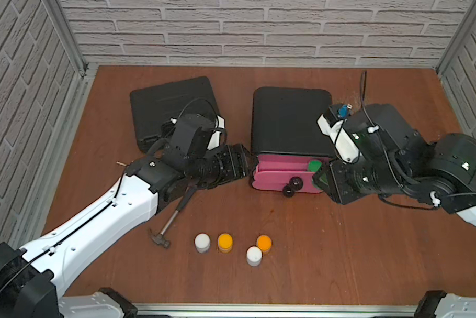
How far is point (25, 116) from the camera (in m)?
0.960
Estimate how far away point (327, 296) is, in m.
0.807
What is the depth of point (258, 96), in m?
0.942
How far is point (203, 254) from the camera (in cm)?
86.3
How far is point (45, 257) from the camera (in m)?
0.436
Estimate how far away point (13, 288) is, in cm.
46.8
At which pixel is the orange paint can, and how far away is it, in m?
(263, 242), 0.853 m
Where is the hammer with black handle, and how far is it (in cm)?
(160, 239), 87.2 cm
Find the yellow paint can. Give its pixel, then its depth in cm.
(225, 243), 84.9 cm
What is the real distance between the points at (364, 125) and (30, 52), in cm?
88.6
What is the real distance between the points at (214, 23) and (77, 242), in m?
0.803
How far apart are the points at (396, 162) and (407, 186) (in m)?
0.030
